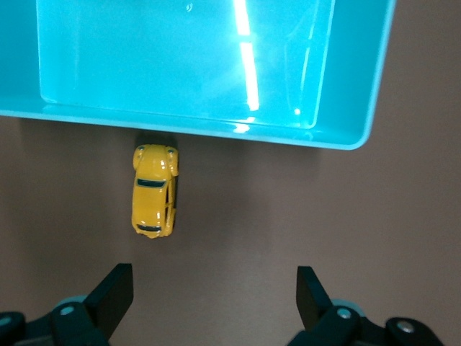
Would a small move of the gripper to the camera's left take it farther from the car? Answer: no
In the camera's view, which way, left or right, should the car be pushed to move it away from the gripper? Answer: left
